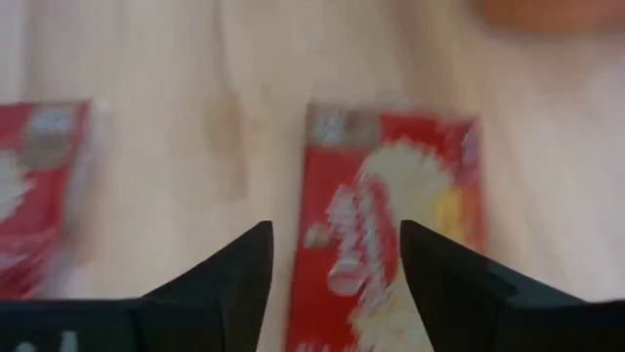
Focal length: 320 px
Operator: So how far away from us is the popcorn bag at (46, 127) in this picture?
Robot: 19.0 cm.
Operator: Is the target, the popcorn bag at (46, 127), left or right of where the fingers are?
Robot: Left.
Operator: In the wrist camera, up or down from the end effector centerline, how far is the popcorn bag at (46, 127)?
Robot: Up 1.8 cm.
